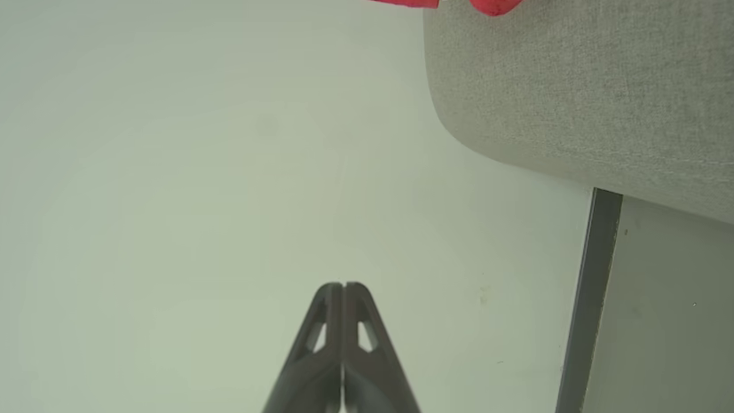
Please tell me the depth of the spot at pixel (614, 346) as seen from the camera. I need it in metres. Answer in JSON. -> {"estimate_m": 0.680}
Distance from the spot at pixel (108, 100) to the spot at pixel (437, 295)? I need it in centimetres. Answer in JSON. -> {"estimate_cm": 52.3}
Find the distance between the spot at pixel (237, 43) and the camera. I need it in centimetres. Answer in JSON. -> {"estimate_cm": 56.1}
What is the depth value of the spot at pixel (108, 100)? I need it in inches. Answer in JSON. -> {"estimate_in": 21.8}
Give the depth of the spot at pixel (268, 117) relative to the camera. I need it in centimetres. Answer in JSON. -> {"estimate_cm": 58.4}
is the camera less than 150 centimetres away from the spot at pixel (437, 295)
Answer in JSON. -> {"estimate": true}
